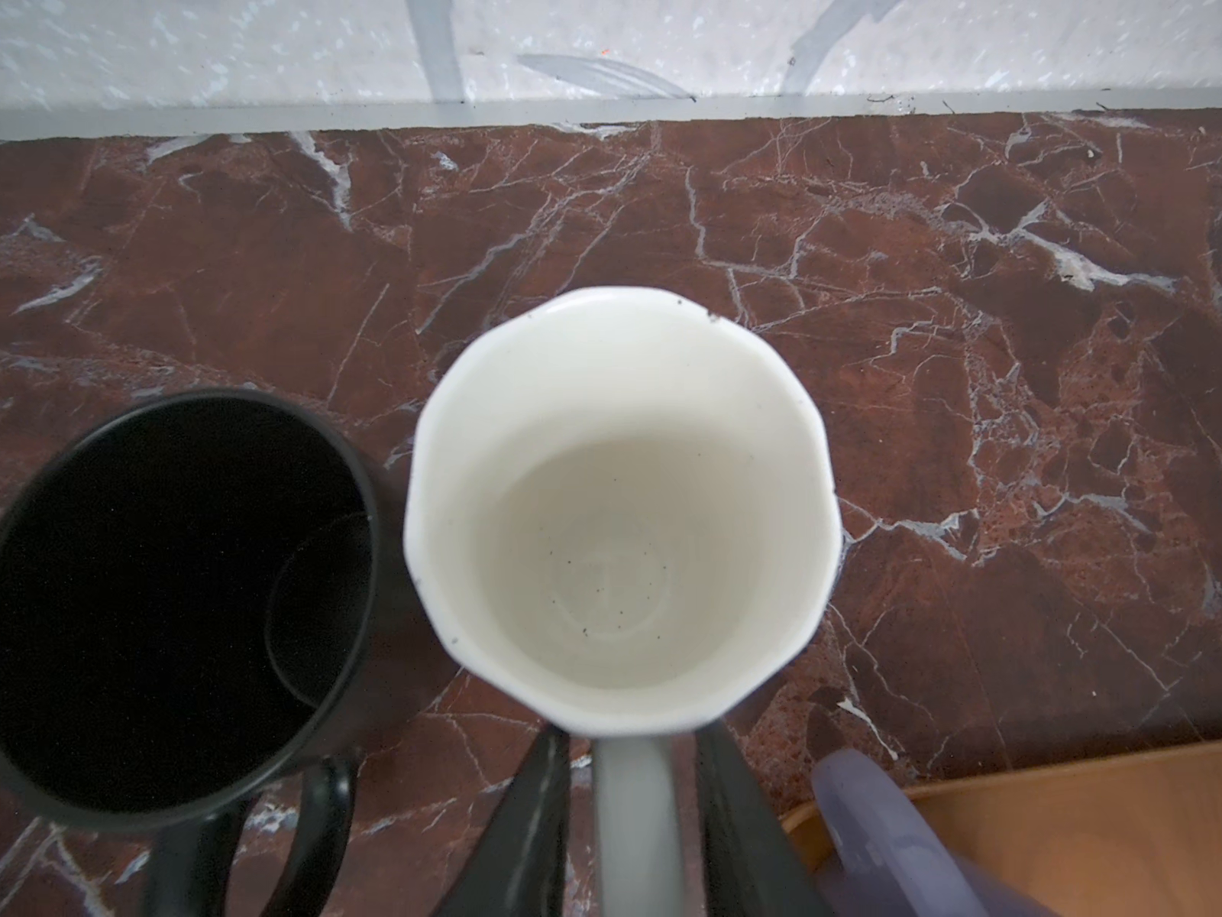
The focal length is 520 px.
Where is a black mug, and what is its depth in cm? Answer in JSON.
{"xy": [195, 632], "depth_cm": 15.4}
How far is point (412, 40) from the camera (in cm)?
26.8
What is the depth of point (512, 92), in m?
0.30
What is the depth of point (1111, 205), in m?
0.28
